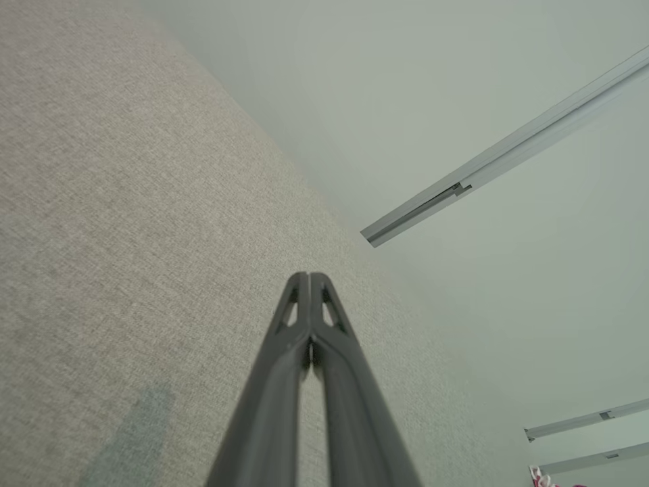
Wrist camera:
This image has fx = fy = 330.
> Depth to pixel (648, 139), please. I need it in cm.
61.3 centimetres
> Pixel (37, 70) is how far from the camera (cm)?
18.3 centimetres
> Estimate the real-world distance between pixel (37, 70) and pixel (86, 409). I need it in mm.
190 millimetres
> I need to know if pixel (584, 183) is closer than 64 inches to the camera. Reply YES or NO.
YES
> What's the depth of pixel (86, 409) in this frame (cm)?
12.0 centimetres
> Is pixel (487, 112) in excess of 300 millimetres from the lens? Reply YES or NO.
YES
